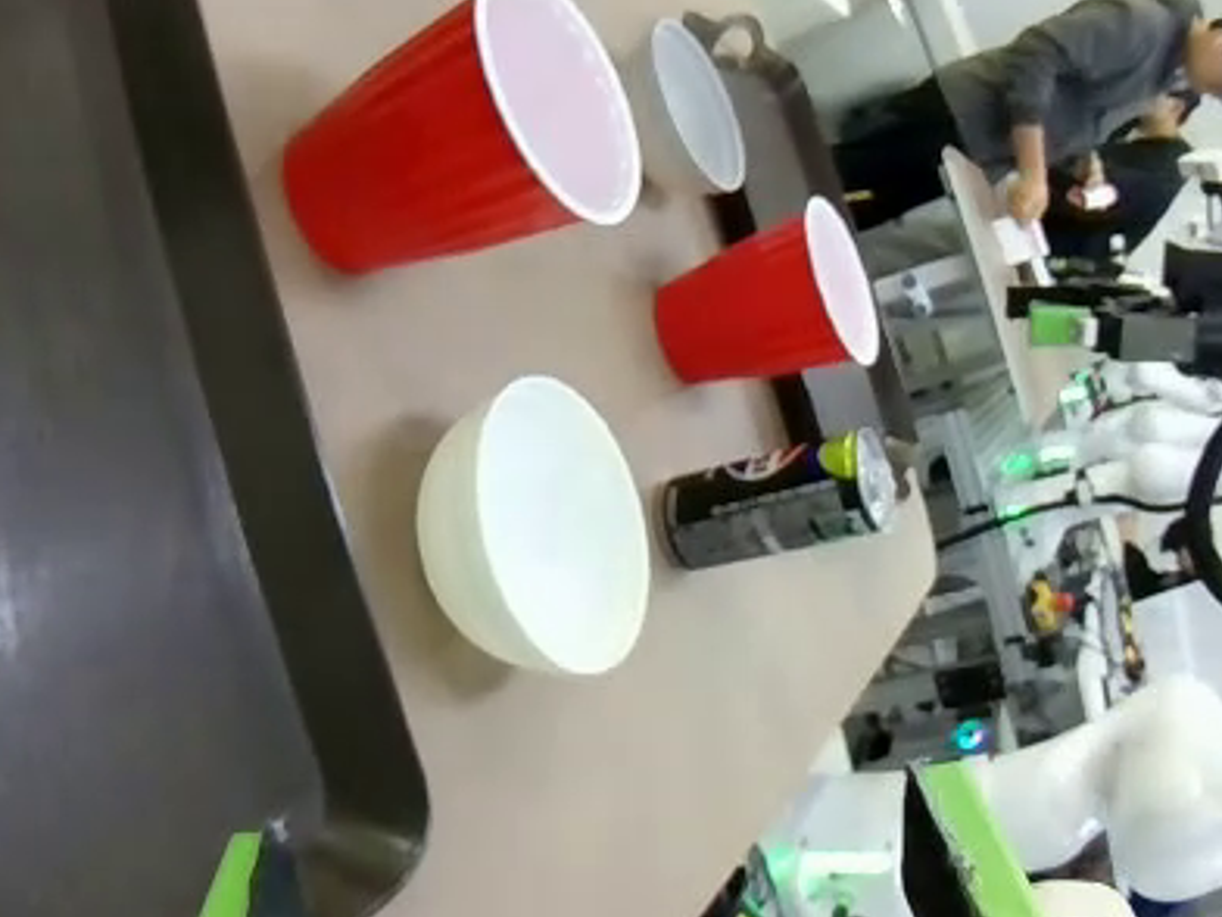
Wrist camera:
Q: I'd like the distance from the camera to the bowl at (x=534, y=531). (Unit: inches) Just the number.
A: 16.6
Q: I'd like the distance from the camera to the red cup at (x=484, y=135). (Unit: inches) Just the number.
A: 13.6
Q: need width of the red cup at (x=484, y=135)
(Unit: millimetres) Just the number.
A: 78
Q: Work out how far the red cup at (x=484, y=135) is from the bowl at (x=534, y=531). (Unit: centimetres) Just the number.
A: 15.3
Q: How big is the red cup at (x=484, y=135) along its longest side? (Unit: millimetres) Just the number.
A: 124
